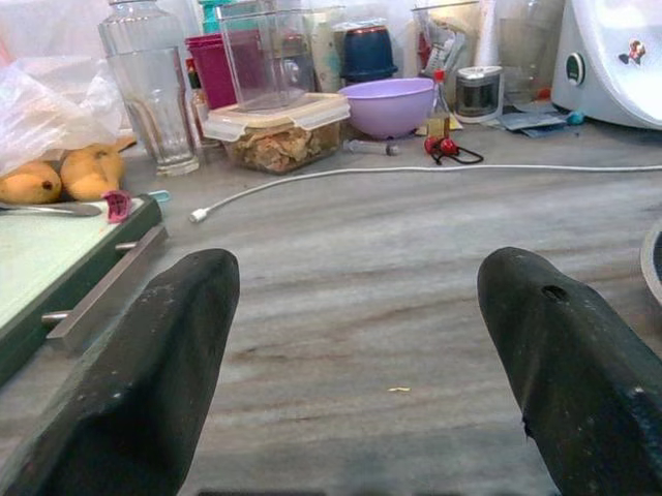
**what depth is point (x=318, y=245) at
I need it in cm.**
Its depth is about 31.9 centimeters.

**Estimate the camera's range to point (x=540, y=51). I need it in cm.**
About 62.1 centimeters.

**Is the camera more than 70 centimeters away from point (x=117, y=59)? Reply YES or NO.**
NO.

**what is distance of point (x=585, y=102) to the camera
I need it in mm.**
Maybe 479 millimeters.

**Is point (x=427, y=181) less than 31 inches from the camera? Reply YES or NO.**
YES.

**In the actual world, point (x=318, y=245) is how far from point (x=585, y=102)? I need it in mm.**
Best guess: 378 millimeters.

